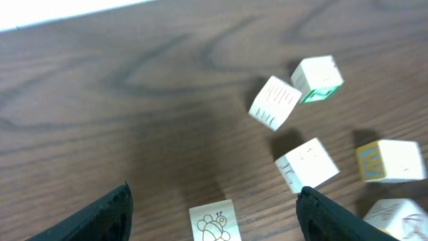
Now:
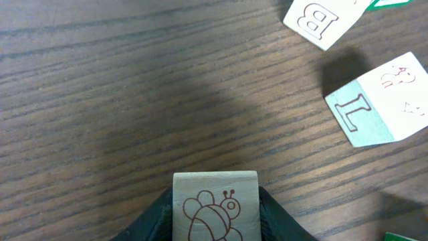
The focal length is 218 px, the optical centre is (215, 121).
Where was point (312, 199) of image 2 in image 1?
[268, 227]
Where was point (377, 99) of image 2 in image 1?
[296, 166]
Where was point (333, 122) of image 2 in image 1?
[280, 177]
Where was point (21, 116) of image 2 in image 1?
[88, 176]
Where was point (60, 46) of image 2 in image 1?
[112, 131]
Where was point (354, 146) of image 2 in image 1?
[293, 192]
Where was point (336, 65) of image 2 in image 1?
[282, 140]
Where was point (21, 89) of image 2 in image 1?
[88, 159]
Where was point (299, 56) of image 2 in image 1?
[259, 135]
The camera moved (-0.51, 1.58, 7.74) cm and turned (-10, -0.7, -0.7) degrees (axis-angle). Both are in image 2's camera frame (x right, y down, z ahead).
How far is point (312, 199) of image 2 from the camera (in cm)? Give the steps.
Same point in image 1: (268, 227)
Lens distortion: small
Corrected for the turn = (268, 227) rotated by (10, 0.7, 0.7) degrees = (266, 184)
Shift in x = 266 - 312 = -46 px
Pixels from centre = 266 - 215 = 51 px
Depth = (focal length · move right - pixels from centre · move ahead) / shift = (218 · (-0.51) - 51 · 7.74) / (-46) = (-111.18 - 394.74) / (-46) = -505.92 / (-46) = 11.0 cm
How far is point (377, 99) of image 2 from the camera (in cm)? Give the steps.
Same point in image 1: (296, 166)
Lens distortion: small
Corrected for the turn = (296, 166) rotated by (10, 0.7, 0.7) degrees = (297, 128)
Shift in x = 297 - 377 = -80 px
Pixels from centre = 297 - 215 = 82 px
Depth = (focal length · move right - pixels from centre · move ahead) / shift = (218 · (-0.51) - 82 · 7.74) / (-80) = (-111.18 - 634.68) / (-80) = -745.86 / (-80) = 9.3 cm
